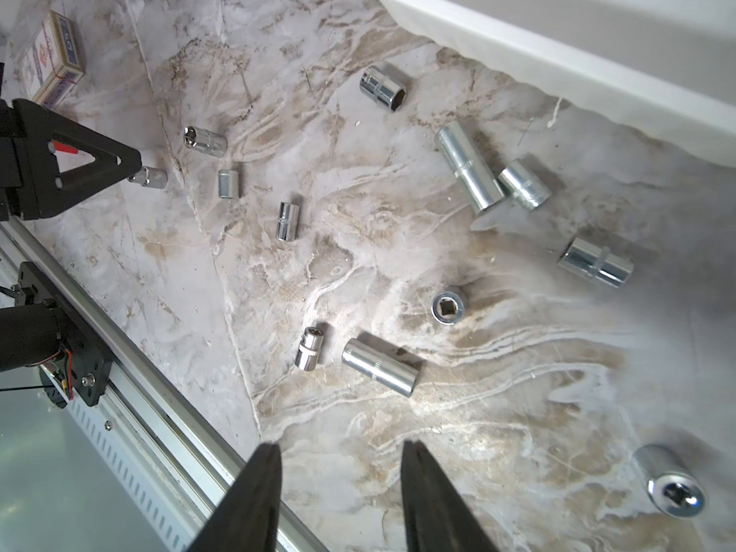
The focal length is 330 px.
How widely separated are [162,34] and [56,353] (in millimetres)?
340

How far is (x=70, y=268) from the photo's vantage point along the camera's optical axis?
14.29 inches

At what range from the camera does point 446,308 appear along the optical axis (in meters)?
0.18

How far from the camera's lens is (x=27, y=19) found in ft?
1.19

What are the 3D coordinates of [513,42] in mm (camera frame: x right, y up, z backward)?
(50, 76, -119)

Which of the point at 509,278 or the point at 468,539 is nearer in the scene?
the point at 468,539

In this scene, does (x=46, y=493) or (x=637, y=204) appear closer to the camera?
(x=637, y=204)

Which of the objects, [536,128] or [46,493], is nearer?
[536,128]

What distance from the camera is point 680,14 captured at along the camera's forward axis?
0.501ft

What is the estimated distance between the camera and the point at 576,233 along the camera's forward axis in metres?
0.18

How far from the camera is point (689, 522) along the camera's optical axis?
170mm

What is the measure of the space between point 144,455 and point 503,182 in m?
0.40

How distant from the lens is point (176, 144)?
0.28 meters

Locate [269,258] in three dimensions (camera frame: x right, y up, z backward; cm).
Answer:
(-7.6, 1.3, -25.1)

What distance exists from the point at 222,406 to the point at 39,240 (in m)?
0.34

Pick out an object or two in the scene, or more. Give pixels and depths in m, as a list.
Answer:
- storage box (595, 68): 0.112 m

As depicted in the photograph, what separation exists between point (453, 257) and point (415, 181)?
0.158ft

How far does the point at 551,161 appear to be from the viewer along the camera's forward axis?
0.583 ft
